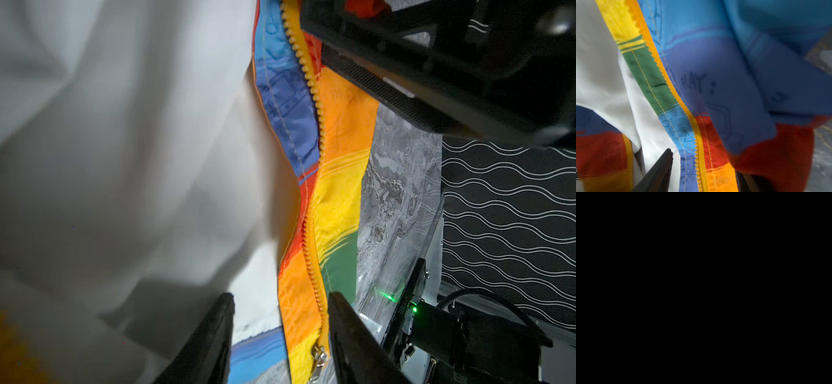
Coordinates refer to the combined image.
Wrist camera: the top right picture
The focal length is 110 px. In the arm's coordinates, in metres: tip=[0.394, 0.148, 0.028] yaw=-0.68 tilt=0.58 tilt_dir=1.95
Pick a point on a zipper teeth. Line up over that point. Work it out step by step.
Zipper teeth: at (671, 86)
Where the gripper would land: (705, 149)
Offset right in the image ≈ -0.027 m
Offset up in the image ≈ 0.055 m
Image right, in the arm's axes = (cos(yaw), sin(yaw)) = (cos(-0.68), sin(-0.68)) = (0.778, -0.629)
Image up, in the arm's axes = (-sin(yaw), cos(yaw)) = (0.629, 0.778)
Move = offset right × image right + offset up × image up = -0.027 × (0.778, -0.629) + 0.055 × (0.629, 0.778) = (0.014, 0.060) m
New position = tip + move = (0.394, 0.148) + (0.014, 0.060) = (0.408, 0.208) m
Length of the move = √(0.014² + 0.060²) = 0.062 m
Lined up to begin with (within 0.02 m)? 0.062 ≥ 0.02, so no
